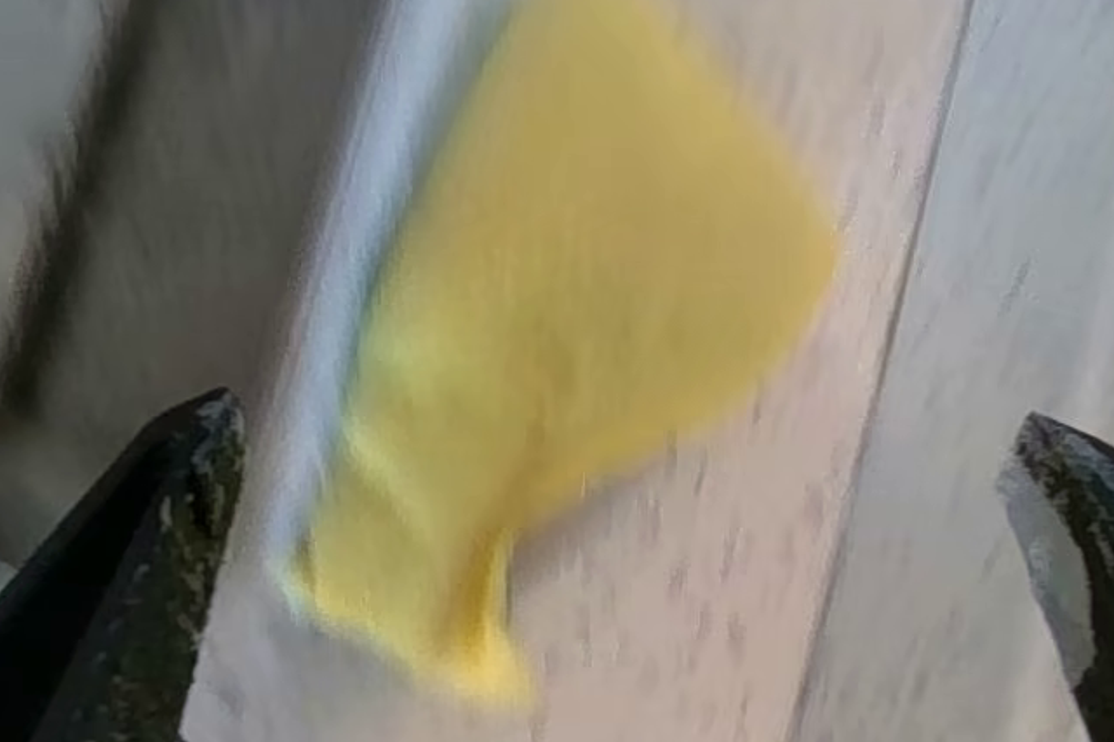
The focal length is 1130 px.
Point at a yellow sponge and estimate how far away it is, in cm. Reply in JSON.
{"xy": [613, 248], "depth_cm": 14.0}
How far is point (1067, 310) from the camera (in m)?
0.181
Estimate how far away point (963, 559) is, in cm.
18.1
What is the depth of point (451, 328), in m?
0.134
